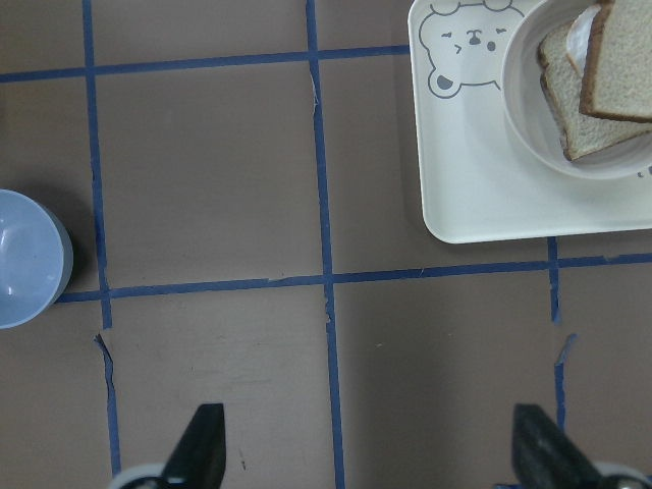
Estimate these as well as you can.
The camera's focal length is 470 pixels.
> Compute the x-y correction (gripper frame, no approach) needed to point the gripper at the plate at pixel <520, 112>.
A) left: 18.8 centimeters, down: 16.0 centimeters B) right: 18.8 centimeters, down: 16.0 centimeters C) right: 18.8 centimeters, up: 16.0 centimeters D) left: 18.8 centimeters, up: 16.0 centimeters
C) right: 18.8 centimeters, up: 16.0 centimeters
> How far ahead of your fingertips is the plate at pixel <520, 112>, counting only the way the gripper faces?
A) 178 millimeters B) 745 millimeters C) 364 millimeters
C) 364 millimeters
